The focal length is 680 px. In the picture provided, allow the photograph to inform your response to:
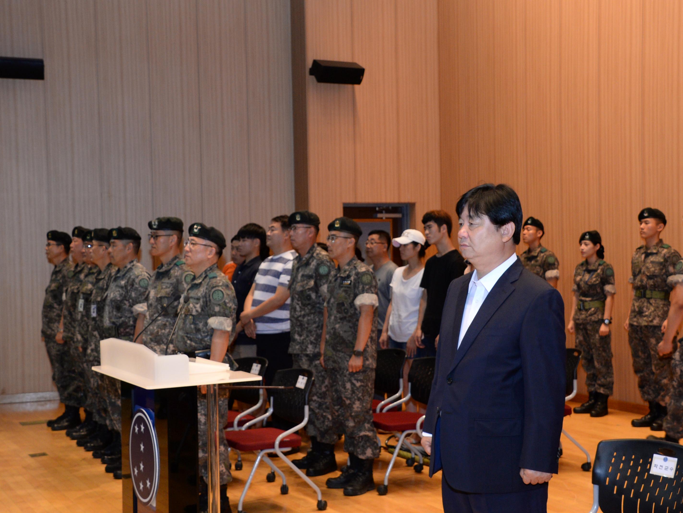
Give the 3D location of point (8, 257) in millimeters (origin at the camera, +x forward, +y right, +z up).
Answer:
(7881, -3885, -10)

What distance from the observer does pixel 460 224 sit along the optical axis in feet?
7.27

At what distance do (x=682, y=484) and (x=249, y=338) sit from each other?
432 cm

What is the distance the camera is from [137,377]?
2.86 metres

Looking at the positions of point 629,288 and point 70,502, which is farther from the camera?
point 629,288

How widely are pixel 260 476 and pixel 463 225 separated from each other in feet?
10.7

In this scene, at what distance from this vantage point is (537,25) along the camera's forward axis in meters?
7.84

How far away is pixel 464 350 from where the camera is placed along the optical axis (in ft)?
6.77

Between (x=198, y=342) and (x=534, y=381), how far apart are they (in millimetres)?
2345

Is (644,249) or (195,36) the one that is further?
(195,36)

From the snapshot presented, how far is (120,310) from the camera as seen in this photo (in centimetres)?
515

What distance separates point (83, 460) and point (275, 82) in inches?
222

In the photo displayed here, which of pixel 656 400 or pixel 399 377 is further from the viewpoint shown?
pixel 656 400

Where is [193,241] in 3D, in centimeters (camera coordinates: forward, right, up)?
(398, -87, 9)

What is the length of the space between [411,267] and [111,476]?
289cm

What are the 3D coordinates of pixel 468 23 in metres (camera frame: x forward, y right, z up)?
(8.89, 1.67, 3.04)

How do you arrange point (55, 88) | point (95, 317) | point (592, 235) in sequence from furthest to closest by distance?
point (55, 88) → point (592, 235) → point (95, 317)

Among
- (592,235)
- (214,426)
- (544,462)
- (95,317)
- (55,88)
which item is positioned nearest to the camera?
(544,462)

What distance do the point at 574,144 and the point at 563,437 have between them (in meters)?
3.27

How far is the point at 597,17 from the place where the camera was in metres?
7.09

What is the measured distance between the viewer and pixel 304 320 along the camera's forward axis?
493 cm

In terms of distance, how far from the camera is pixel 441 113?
9523 mm

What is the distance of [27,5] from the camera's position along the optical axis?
7993 mm
